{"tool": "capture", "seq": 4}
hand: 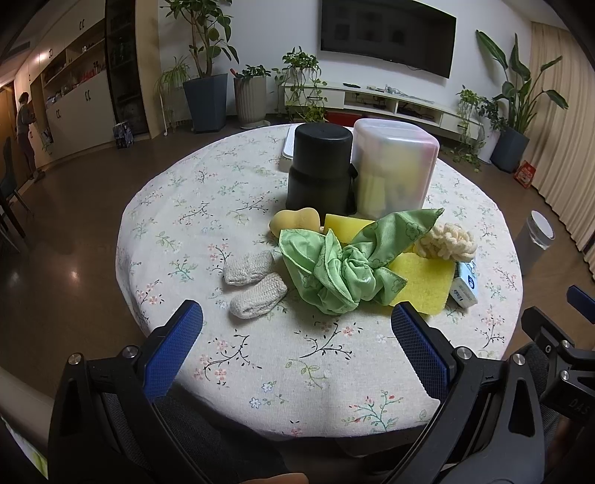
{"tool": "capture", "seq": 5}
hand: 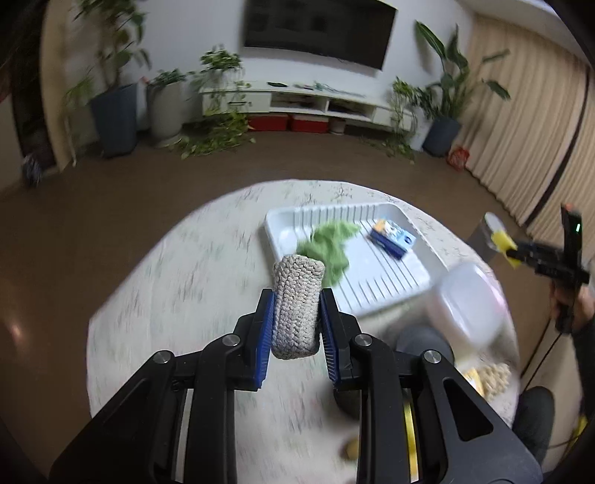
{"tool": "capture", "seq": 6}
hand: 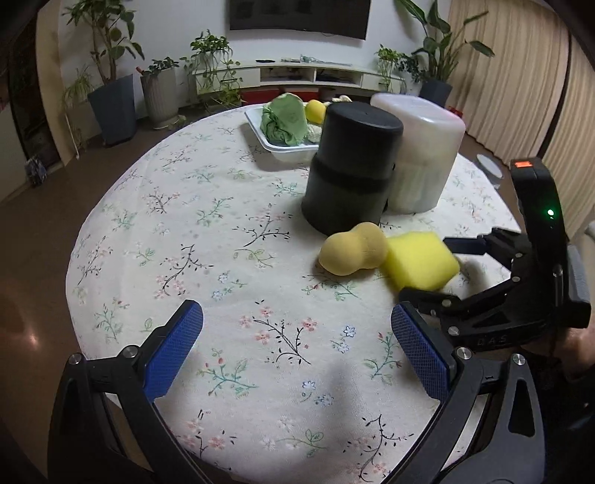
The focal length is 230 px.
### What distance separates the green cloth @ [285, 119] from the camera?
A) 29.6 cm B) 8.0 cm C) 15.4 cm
A

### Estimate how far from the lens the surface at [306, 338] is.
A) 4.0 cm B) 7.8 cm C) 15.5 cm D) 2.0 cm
C

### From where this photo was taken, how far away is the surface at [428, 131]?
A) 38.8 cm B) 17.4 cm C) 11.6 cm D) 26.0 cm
B

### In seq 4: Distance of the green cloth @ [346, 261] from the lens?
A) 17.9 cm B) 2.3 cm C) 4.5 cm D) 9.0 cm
A

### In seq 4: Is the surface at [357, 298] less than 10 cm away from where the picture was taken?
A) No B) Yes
A

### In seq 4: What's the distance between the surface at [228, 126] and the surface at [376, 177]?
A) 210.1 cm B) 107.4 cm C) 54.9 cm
A

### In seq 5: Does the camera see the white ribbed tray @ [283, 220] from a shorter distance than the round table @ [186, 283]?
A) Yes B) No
B

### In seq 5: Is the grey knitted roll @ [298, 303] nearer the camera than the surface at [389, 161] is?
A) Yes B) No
A

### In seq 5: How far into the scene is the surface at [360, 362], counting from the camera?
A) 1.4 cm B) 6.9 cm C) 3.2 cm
B

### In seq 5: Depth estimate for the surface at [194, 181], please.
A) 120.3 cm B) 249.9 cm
A

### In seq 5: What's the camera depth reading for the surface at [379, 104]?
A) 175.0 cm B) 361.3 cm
A

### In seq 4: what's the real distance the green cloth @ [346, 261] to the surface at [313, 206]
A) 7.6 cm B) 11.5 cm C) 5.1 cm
B

